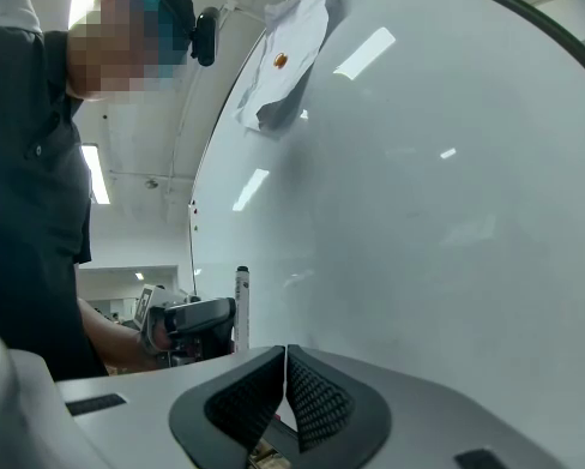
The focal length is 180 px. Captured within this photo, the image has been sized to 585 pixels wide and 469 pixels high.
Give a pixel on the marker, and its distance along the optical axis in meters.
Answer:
(242, 304), 0.180 meters

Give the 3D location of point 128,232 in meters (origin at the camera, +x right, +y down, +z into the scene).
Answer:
(-3.222, -0.149, 2.883)

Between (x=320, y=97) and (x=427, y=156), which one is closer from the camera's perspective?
(x=427, y=156)

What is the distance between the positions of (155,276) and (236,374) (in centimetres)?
472.9

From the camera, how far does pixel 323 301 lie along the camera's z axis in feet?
0.624

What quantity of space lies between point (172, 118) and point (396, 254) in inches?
94.51

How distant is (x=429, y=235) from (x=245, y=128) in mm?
413

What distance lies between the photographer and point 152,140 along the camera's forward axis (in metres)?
1.751

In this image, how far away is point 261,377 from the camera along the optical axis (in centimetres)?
6.8

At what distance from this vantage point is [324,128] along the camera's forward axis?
199mm

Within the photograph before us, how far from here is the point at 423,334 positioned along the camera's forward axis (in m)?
0.107

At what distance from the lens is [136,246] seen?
9.521 ft

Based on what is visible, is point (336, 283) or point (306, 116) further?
point (306, 116)

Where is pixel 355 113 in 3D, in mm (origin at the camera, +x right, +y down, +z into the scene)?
(63, -124, 166)

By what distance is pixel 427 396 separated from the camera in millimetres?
40

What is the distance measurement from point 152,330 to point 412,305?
0.952 feet

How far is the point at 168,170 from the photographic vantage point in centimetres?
224.8

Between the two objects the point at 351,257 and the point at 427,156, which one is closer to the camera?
the point at 427,156
